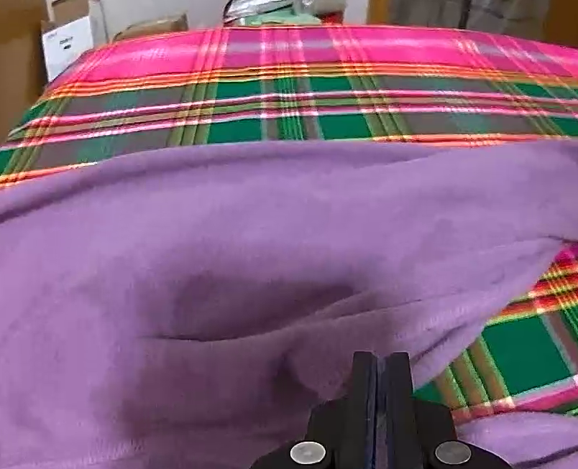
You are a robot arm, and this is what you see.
Operator: how far is the spot at pixel column 144, row 431 from the pink-and-green plaid blanket at column 359, row 94 in real life
Roughly is fine. Use a full sentence.
Robot: In the real scene, the pink-and-green plaid blanket at column 359, row 94 and the spot at pixel column 144, row 431 are separated by 0.30 meters, point to point.
Operator: Need to know the nearer one: the purple garment at column 101, row 302 or the pink-and-green plaid blanket at column 359, row 94. Use a full sentence.
Robot: In the comparison between the purple garment at column 101, row 302 and the pink-and-green plaid blanket at column 359, row 94, the closer to the camera is the purple garment.
Operator: camera to the spot at pixel column 144, row 431 distance pls
Roughly is fine. Use a full sentence.
Robot: Looking through the camera, the spot at pixel column 144, row 431 is about 0.15 meters away.
Operator: What distance is the spot at pixel column 348, row 150 from the camera at? Roughly is fine. Use a full sentence.
Robot: The estimated depth of the spot at pixel column 348, row 150 from the camera is 0.24 meters.
Operator: Pick the nearer of the spot at pixel column 218, row 182 and the spot at pixel column 155, row 311. Use a full sentence.
Robot: Of the spot at pixel column 218, row 182 and the spot at pixel column 155, row 311, the one in front from the camera's view is the spot at pixel column 155, row 311.
Operator: What's the camera's distance to the spot at pixel column 443, row 123? Roughly is fine. Use a full sentence.
Robot: From the viewpoint of this photo, the spot at pixel column 443, row 123 is 0.31 meters away.
Operator: Estimate the distance between the camera and the spot at pixel column 326, row 337. Roughly is fine. Use a full sentence.
Robot: The spot at pixel column 326, row 337 lies at roughly 0.16 meters from the camera.
Operator: i need the depth for the spot at pixel column 330, row 325
Roughly is fine. Use a full sentence.
Robot: The z-distance from the camera to the spot at pixel column 330, row 325 is 0.16 meters.
